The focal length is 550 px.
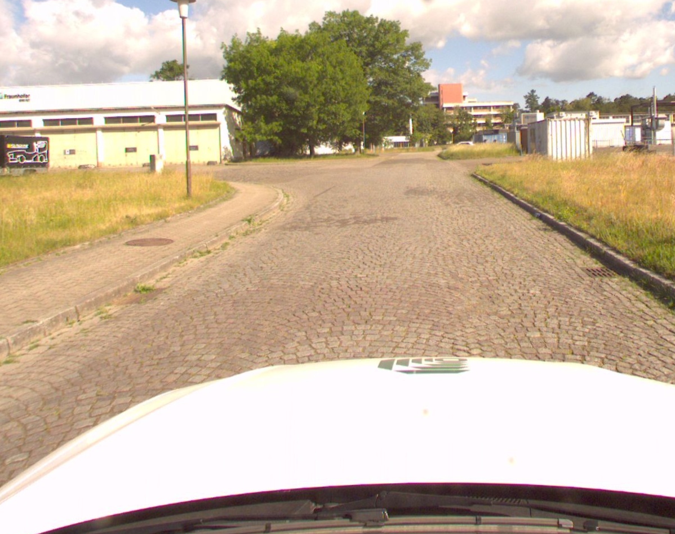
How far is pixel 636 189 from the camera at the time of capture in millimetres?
9971

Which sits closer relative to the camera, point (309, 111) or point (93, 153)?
point (309, 111)

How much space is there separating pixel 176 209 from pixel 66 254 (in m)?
4.26

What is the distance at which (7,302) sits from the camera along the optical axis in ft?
21.1

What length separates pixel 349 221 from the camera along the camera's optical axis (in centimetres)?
1101

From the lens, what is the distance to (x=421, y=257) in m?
7.38

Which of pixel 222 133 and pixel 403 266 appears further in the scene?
pixel 222 133

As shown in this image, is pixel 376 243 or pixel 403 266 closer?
pixel 403 266

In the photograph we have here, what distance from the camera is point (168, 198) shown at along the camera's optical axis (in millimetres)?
14206

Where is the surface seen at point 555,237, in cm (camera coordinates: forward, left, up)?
(872, -360, 44)

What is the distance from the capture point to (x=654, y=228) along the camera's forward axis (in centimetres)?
699

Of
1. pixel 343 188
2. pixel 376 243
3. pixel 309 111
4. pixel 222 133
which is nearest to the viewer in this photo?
pixel 376 243

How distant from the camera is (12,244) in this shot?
8.43 meters

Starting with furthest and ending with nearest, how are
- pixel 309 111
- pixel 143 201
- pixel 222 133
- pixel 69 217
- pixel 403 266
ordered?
pixel 222 133 → pixel 309 111 → pixel 143 201 → pixel 69 217 → pixel 403 266

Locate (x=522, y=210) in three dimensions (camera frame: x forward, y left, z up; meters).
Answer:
(12.12, -4.24, 1.23)

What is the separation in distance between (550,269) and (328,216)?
617 cm

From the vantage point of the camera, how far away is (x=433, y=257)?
7.45 metres

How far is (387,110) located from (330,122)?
1782cm

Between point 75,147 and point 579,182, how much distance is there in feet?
176

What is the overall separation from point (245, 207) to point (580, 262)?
358 inches

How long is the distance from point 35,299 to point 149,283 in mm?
1218

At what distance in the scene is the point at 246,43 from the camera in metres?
49.6

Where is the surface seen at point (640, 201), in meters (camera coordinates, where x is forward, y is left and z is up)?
(9.18, -5.44, 1.08)
